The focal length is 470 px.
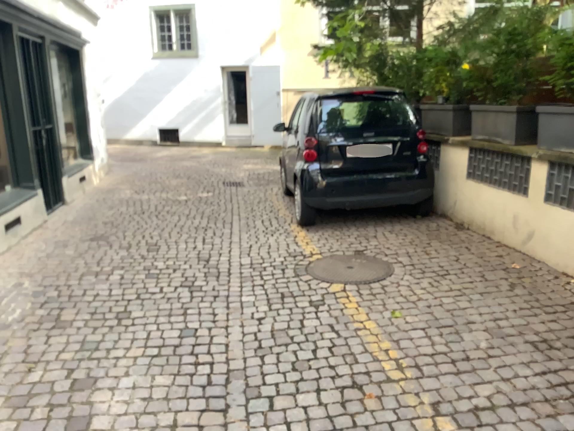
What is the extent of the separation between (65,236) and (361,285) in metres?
3.14

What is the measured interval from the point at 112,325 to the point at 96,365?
467 mm

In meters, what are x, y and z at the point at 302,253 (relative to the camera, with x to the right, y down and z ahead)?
(0.19, 0.35, 4.31)

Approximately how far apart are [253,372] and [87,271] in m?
2.01

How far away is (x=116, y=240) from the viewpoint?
15.4 feet

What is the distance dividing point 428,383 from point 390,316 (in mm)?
738

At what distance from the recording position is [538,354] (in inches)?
98.7

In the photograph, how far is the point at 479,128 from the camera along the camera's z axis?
475 cm

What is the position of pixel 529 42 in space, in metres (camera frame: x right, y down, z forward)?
(2.24, -1.57, 4.25)

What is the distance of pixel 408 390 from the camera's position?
7.43ft

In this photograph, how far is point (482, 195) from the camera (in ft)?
15.4

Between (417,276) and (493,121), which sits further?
(493,121)

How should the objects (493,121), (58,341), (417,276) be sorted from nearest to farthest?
(58,341) < (417,276) < (493,121)

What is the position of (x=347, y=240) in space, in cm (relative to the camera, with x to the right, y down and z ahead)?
(65, 24, 463)

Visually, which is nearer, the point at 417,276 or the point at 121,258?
the point at 417,276

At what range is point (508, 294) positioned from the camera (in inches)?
128

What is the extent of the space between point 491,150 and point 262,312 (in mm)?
2841

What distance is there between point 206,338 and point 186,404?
2.05ft

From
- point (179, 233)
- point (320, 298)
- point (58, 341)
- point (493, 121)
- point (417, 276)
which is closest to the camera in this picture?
point (58, 341)

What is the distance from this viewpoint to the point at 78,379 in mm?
2377

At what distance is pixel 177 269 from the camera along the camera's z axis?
394 centimetres

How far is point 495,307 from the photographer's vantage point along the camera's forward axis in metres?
3.07

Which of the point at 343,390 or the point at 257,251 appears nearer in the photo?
the point at 343,390
